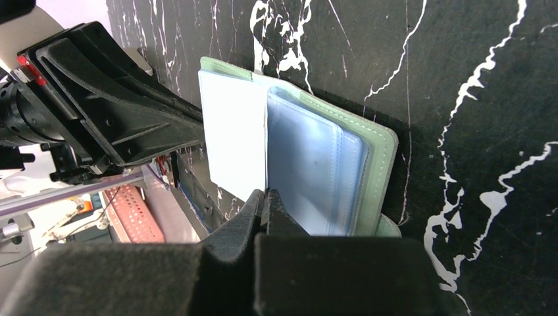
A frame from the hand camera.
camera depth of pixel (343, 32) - 12.1 cm
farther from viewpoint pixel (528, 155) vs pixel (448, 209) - pixel (448, 209)
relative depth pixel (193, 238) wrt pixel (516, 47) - 40.4 cm
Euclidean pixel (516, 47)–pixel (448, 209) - 5.6 cm
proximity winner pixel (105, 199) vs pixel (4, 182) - pixel (4, 182)
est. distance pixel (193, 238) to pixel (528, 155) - 47.3 cm
